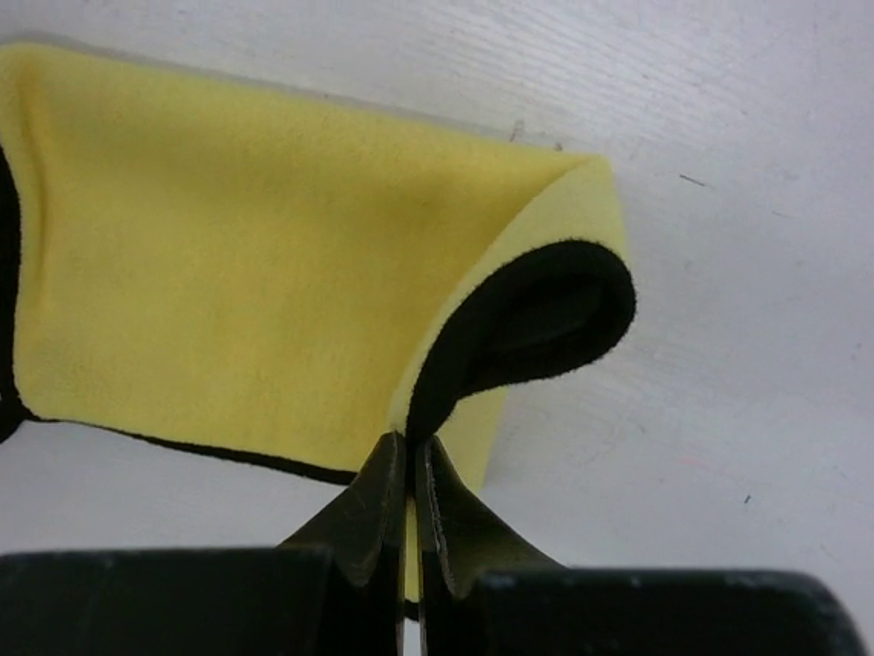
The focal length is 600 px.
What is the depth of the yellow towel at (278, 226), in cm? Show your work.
Actual size ≈ 14.0 cm
Endpoints: (236, 455), (303, 98)
Apparent size = √((303 - 236)² + (455 - 98)²) = 363 px
Depth = focal length × actual size / apparent size = 600 × 14.0 / 363 = 23.1 cm
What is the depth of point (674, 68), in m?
0.190
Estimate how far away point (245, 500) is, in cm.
26.7
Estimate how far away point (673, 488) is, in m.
0.259
